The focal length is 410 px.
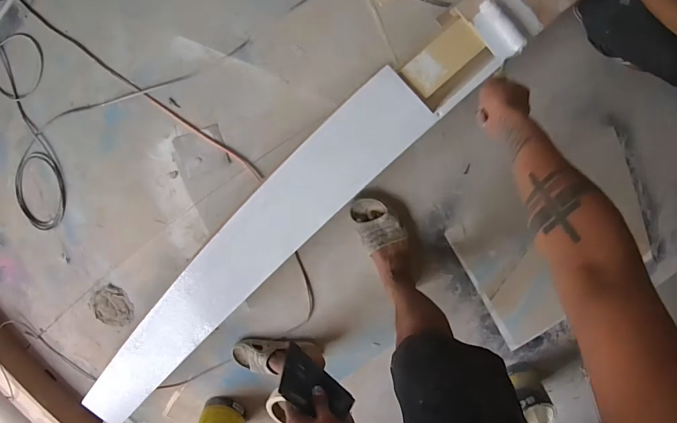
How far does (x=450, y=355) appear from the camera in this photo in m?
0.61

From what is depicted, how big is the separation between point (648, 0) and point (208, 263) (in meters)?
1.14

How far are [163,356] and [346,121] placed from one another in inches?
29.28

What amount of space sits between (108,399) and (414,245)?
1021mm

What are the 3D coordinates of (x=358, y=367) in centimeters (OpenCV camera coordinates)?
(5.7, 47.5, 119.6)

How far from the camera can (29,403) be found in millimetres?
1111

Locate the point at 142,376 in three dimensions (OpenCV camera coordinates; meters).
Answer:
(-0.547, 0.439, 0.978)

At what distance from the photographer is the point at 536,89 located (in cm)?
95.6

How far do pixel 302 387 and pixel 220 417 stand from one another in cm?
76.4

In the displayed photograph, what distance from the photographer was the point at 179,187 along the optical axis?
104.6cm

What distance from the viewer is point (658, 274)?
110.6 cm

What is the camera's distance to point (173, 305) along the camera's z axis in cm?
92.0

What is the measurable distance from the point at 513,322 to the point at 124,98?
4.304 feet

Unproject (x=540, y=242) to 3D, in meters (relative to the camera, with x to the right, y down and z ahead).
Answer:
(0.202, 0.029, 0.378)

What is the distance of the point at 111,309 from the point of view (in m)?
1.16

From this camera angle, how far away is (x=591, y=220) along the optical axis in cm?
33.2

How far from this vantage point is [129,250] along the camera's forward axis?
1.12m
